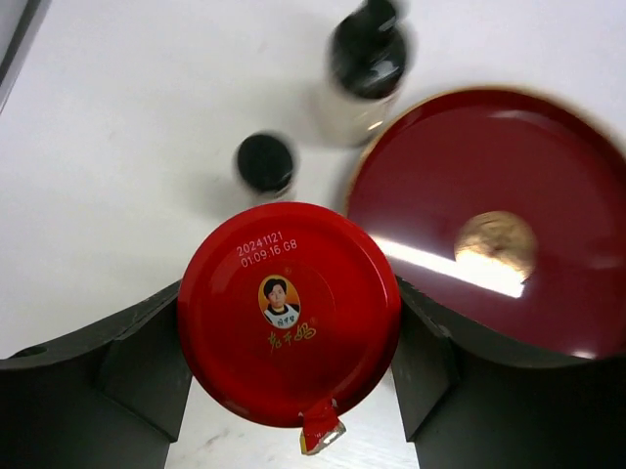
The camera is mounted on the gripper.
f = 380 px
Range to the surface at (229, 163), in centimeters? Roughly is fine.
35 cm.

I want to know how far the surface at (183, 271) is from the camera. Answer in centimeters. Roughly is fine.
34 cm.

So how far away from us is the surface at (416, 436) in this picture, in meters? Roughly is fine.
0.11 m.

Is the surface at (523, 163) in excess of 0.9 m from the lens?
No.

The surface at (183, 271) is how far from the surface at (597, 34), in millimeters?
478 mm.

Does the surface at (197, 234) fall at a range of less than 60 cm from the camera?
Yes.

